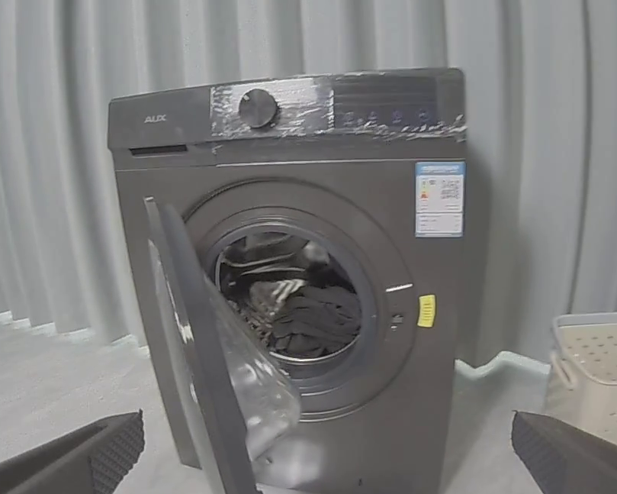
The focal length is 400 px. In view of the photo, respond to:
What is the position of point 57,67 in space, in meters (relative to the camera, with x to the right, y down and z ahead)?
(-0.856, -0.593, 1.125)

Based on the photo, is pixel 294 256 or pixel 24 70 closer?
pixel 294 256

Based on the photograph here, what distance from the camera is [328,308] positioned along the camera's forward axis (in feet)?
2.62

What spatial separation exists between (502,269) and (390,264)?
66.2 centimetres

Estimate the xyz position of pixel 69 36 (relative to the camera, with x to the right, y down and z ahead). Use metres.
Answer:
(-0.826, -0.708, 1.122)

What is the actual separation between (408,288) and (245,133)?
0.34 m

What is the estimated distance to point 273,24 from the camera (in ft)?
3.21

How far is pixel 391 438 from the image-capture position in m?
0.69

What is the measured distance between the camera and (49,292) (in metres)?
1.44

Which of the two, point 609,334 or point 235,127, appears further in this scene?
point 609,334

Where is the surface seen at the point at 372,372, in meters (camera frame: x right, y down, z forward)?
(0.109, 0.217, 0.663)

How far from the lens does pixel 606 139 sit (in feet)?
3.02

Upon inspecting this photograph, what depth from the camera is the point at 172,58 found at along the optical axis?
1.11m

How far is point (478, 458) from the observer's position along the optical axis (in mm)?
849

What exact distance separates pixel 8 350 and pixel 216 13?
152.5 centimetres

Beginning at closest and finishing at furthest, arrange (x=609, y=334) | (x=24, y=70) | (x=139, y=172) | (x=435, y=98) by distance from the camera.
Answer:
(x=435, y=98) < (x=139, y=172) < (x=609, y=334) < (x=24, y=70)

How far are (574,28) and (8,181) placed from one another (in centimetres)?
200.8

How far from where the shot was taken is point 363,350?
655mm

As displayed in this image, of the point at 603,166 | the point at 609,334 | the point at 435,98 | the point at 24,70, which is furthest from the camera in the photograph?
the point at 24,70

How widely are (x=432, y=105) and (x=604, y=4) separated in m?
0.83

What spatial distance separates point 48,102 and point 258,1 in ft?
2.91

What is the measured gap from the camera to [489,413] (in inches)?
39.06

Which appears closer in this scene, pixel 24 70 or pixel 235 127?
pixel 235 127
